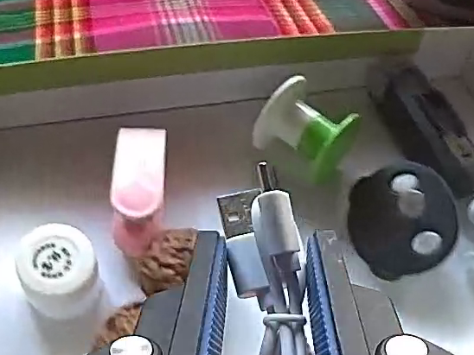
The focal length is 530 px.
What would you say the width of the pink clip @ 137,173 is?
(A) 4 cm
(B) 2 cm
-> (B)
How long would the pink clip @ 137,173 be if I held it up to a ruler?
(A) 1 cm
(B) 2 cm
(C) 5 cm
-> (C)
